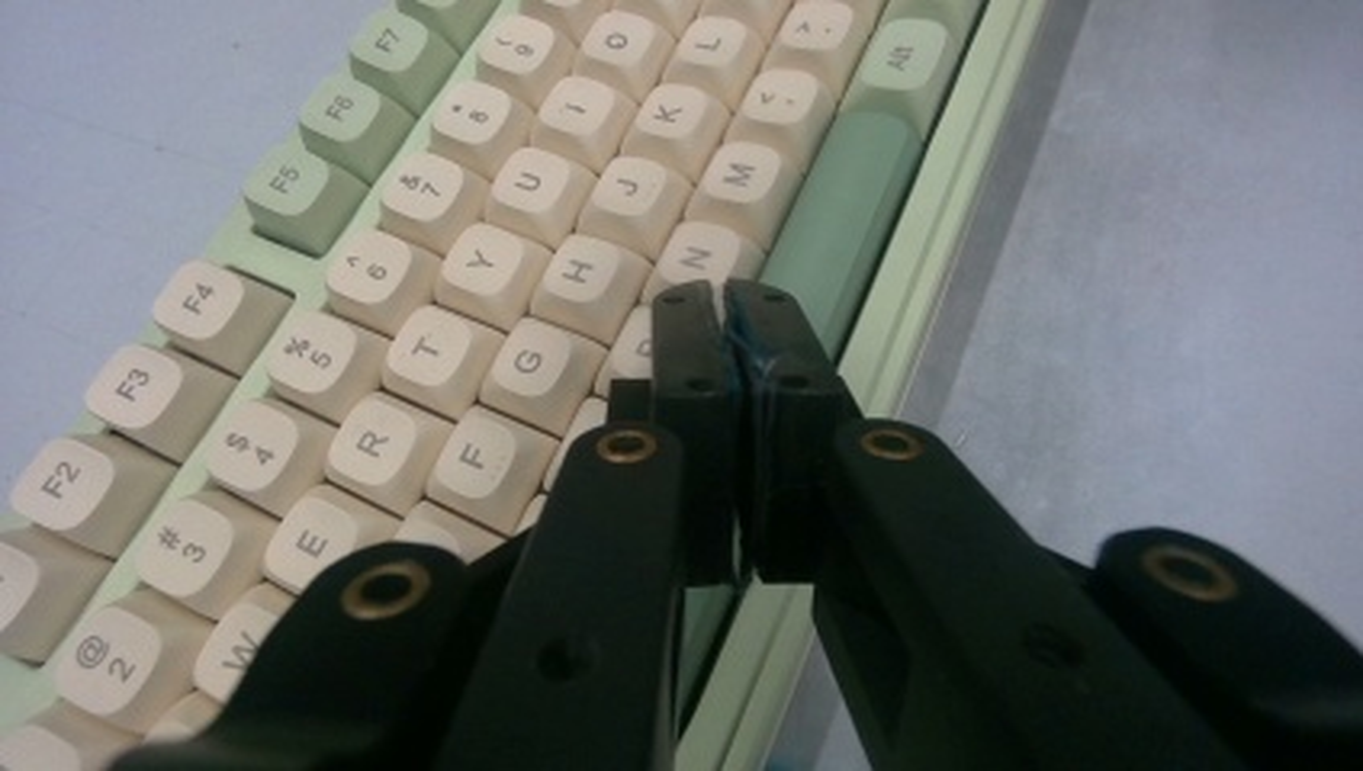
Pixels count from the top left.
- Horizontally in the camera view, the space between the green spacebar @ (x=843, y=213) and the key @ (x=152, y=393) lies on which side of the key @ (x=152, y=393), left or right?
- Right.
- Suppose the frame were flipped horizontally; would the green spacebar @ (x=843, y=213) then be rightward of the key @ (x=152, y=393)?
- No.
